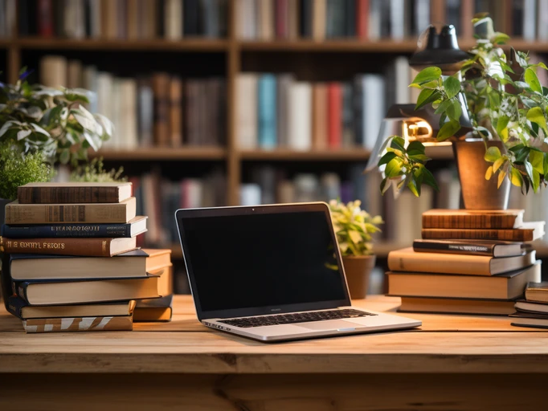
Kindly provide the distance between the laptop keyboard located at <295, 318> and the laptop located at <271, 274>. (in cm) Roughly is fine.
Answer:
10 centimetres
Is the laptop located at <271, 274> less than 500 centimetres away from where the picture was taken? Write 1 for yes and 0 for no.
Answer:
1
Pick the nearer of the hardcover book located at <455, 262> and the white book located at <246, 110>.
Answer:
the hardcover book
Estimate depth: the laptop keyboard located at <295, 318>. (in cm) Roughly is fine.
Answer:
196 centimetres
